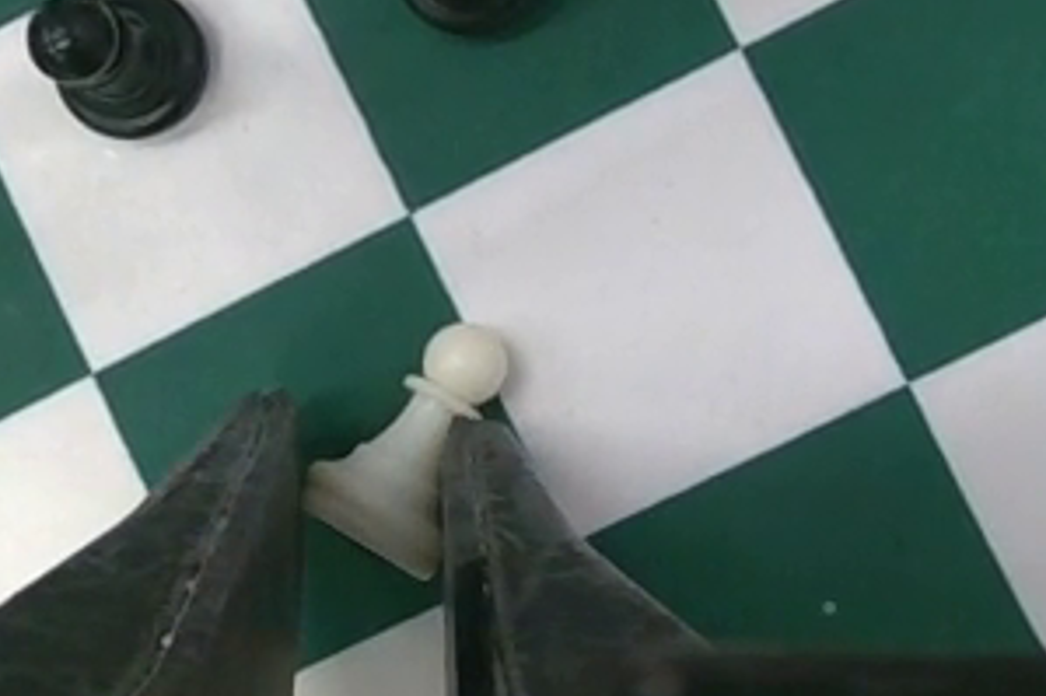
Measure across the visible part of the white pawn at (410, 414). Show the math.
Real size ≈ 2.3 cm
Opposite edges: (364, 543), (441, 329)
Apparent size = sqrt((441 - 364)^2 + (543 - 329)^2) = 227 px
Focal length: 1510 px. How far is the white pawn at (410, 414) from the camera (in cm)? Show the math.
Depth = focal length * real size / apparent size = 1510 * 2.3 / 227 = 15.3 cm
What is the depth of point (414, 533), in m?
0.150
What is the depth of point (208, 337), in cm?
15.6
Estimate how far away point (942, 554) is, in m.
0.147
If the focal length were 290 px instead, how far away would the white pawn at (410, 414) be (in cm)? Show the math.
Depth = focal length * real size / apparent size = 290 * 2.3 / 227 = 2.9 cm
